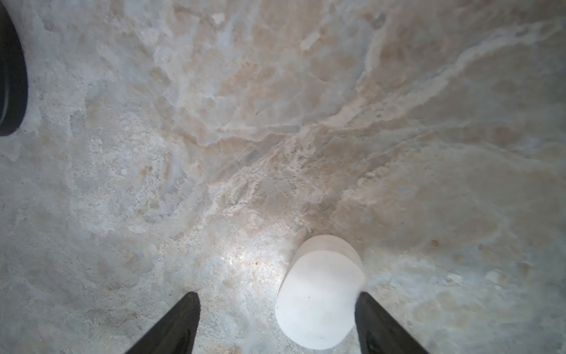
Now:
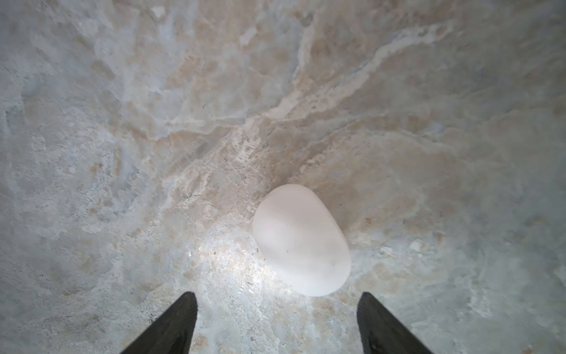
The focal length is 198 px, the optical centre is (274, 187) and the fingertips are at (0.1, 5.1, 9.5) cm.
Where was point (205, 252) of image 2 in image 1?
[246, 261]
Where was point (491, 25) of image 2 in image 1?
out of view
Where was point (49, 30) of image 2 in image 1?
[113, 40]
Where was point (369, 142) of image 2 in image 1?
[443, 156]
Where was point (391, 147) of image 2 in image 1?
[470, 162]
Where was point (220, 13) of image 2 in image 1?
[282, 17]
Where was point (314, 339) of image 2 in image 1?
out of view
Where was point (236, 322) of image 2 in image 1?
[273, 336]
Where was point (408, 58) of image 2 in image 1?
[501, 61]
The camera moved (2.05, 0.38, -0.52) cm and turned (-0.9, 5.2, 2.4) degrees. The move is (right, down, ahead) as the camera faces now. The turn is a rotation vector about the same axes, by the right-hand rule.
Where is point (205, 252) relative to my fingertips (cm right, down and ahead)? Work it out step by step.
Match in image 1: (246, 261)
Lens distortion: small
Corrected for the turn = (246, 261) rotated by (0.9, -5.2, -2.4) degrees = (231, 260)
Shift in x = 231 − 205 = 26 px
Pixels from centre = 231 − 274 = -43 px
Depth = (focal length × move right − pixels from centre × move ahead) ÷ shift = (198 × 2.05 − (-43) × (-0.52)) ÷ 26 = (405.9 − 22.36) ÷ 26 = 383.54 ÷ 26 = 14.8 cm
Right of the camera ≈ -5.1 cm
Down from the camera ≈ 4.5 cm
From the fingertips = (right, down, depth) − fingertips = (-5.1, 4.5, 14.8) − (0.1, 5.1, 9.5) = (-5.2, -0.6, 5.3) cm
Would closing now pinch that exact spot? no
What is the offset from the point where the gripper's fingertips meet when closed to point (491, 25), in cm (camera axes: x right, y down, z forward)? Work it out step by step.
Match in image 1: out of view, so can't triangulate
Depth by eye ≈ 9.0 cm
Right of the camera ≈ 9.8 cm
Down from the camera ≈ -6.8 cm
From the fingertips = (right, down, depth) − fingertips = (9.8, -6.8, 9.0) − (0.1, 5.1, 9.5) = (9.7, -11.9, -0.5) cm
Would closing now pinch that exact spot? no
